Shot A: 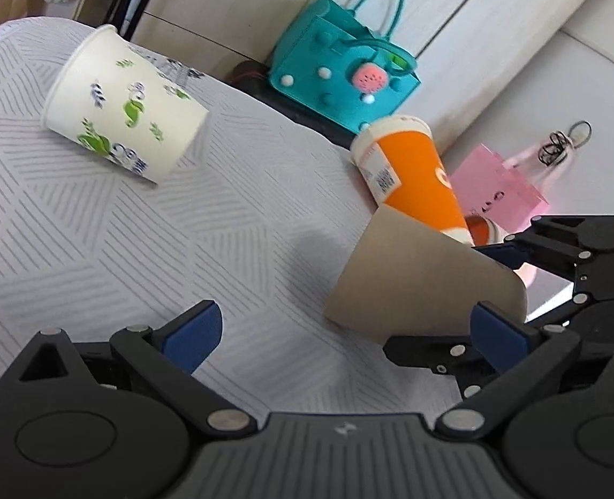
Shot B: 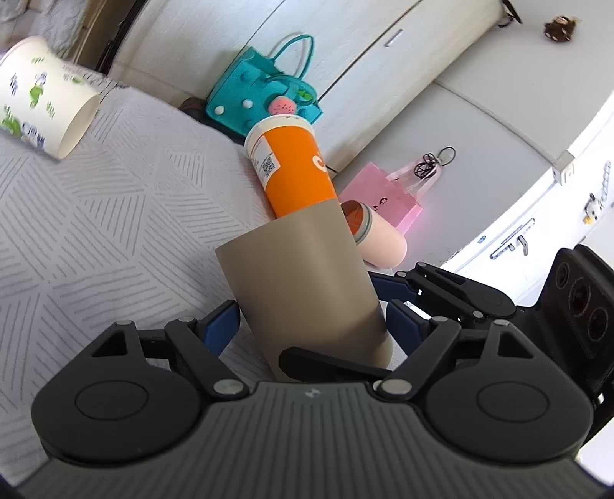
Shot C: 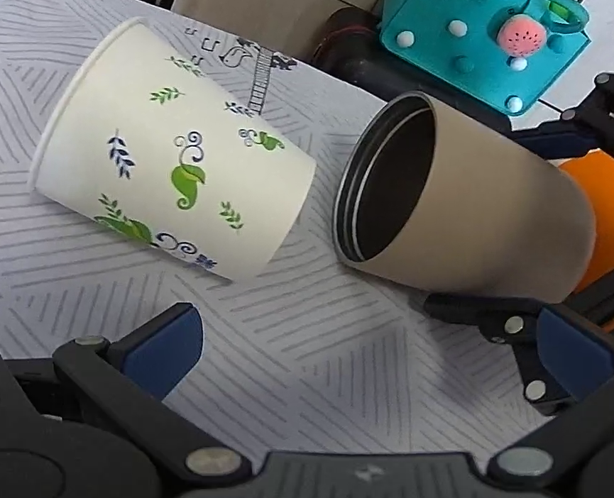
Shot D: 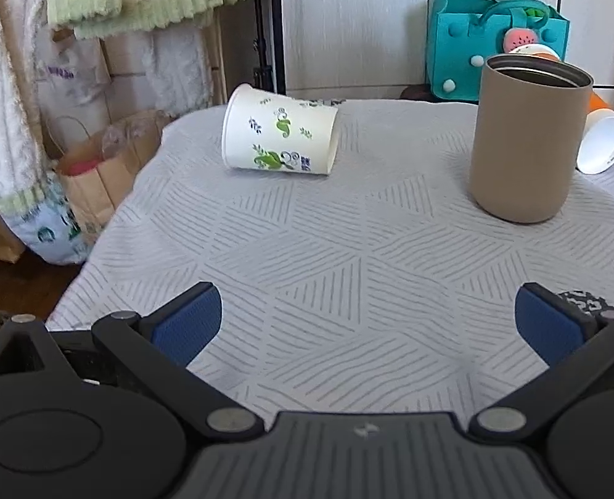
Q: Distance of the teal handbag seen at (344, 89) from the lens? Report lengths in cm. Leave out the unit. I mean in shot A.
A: 80.4
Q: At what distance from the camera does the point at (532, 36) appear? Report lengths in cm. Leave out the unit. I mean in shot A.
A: 95.2
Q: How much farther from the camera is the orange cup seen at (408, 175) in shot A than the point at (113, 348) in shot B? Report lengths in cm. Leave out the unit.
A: 25.4
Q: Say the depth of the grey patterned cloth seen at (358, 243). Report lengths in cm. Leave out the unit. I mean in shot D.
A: 29.0
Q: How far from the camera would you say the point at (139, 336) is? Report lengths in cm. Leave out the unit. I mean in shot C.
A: 11.7
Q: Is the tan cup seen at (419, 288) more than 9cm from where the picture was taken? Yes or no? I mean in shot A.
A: yes
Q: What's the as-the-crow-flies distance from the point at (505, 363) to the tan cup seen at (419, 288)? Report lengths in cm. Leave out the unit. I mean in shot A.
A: 9.3
